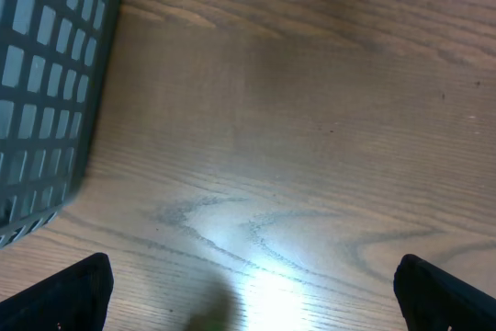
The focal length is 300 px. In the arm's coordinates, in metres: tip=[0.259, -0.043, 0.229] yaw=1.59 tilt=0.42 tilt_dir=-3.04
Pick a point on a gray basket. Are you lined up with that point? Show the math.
Gray basket: at (33, 42)
Where the gripper would land: (257, 187)
Error right in the picture ≈ -0.159 m
Error up in the picture ≈ 0.115 m
Picture right, in the arm's axes = (cos(yaw), sin(yaw)) = (cos(1.59), sin(1.59)) = (-0.019, 1.000)
Picture up, in the arm's axes = (-sin(yaw), cos(yaw)) = (-1.000, -0.019)
Move = error right · picture right + error up · picture up = -0.159 · (-0.019, 1.000) + 0.115 · (-1.000, -0.019) = (-0.112, -0.161) m
Goal = tip + move = (0.259, -0.043) + (-0.112, -0.161) = (0.147, -0.204) m
Distance to move = √((-0.112)² + (-0.161)²) = 0.196 m
Lined up (within 0.02 m)? 0.196 ≥ 0.02, so no
